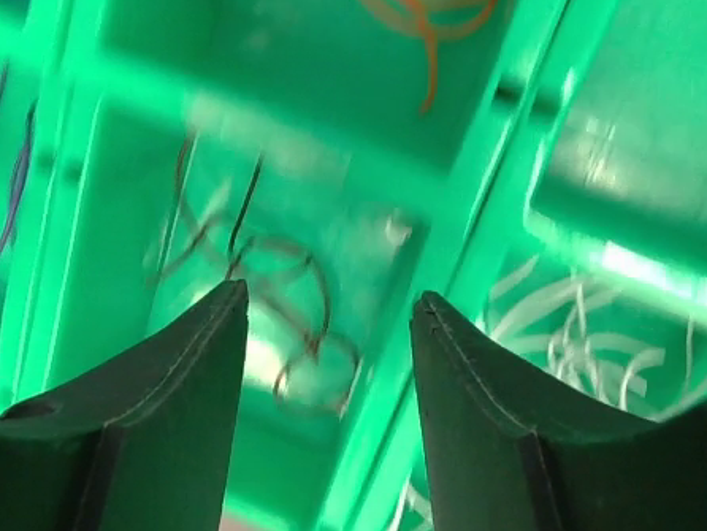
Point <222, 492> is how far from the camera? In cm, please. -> Approx. 12.7 centimetres
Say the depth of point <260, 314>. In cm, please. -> Approx. 26.8 centimetres
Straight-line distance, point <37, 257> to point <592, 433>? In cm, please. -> Approx. 17.7 centimetres
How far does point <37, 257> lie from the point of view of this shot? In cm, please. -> Approx. 19.1 centimetres
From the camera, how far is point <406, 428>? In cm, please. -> Approx. 18.8 centimetres
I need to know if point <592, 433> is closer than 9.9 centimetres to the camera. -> Yes
